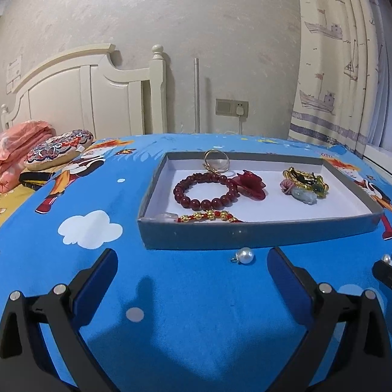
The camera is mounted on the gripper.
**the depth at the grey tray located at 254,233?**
roughly 146 millimetres

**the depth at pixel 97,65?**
roughly 739 millimetres

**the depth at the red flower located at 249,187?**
roughly 222 millimetres

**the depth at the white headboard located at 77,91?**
roughly 816 millimetres

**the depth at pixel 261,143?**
roughly 456 millimetres

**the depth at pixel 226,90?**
roughly 854 millimetres

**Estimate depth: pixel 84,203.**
roughly 220 millimetres

